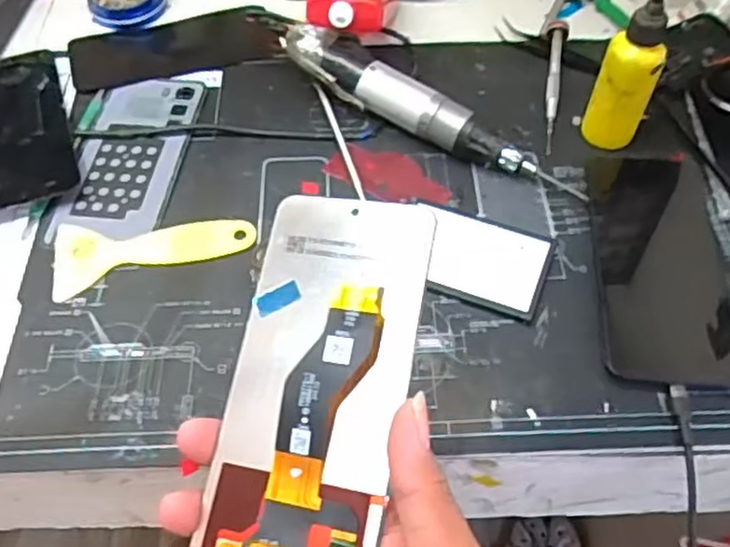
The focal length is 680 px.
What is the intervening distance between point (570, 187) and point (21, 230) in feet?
1.178

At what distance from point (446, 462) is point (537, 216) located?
0.573ft

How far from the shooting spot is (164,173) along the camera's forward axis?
1.525 feet

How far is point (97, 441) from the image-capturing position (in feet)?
1.199

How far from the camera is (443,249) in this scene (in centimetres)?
42.3

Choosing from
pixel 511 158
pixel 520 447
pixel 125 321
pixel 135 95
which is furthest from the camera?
pixel 135 95

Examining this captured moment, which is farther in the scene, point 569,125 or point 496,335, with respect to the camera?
point 569,125

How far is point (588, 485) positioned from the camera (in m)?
0.410

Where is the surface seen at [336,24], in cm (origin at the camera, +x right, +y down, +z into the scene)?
(-2.0, -17.2, 47.0)

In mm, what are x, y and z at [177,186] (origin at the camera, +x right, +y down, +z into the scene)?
(-126, -59, 459)

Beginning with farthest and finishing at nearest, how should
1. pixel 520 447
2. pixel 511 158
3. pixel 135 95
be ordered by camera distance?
pixel 135 95 > pixel 511 158 > pixel 520 447

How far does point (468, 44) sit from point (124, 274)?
31.1 centimetres

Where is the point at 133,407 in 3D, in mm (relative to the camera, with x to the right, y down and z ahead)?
(-128, 74, 375)

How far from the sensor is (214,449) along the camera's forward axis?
0.905 ft

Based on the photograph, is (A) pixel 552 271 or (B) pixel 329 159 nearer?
(A) pixel 552 271

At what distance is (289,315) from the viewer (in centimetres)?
28.8

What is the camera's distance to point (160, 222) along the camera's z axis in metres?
0.443

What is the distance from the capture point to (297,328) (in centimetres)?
28.6

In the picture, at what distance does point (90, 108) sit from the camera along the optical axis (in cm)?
50.0

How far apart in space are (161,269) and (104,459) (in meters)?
0.121

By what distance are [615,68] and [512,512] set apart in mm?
286

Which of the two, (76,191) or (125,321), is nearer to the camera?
(125,321)

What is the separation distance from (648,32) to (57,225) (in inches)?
15.15
